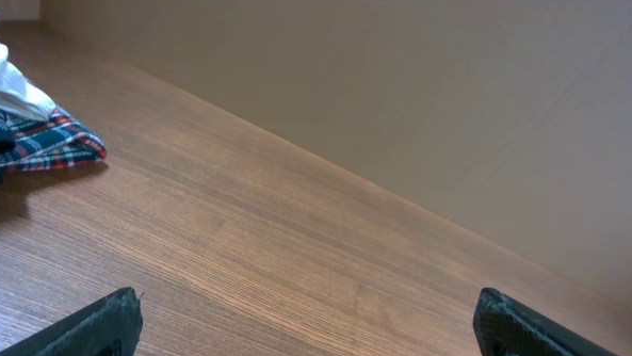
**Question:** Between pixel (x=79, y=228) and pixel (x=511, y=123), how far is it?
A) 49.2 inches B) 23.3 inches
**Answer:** B)

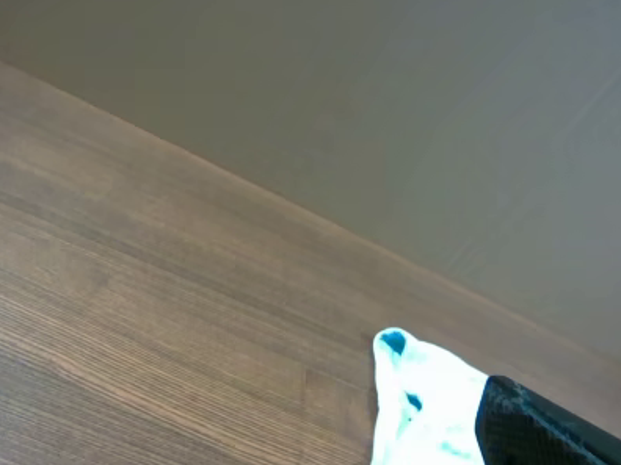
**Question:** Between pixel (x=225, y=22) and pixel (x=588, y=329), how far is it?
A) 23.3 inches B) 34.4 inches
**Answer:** A)

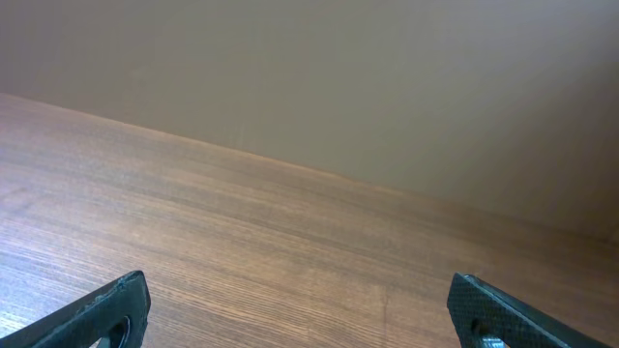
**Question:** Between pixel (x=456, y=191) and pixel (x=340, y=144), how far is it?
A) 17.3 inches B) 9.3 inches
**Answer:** B)

